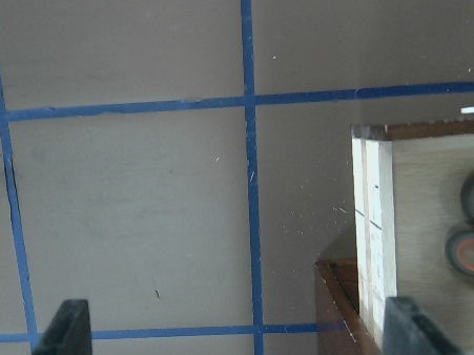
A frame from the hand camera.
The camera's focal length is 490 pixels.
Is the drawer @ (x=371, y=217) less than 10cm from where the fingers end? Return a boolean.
false
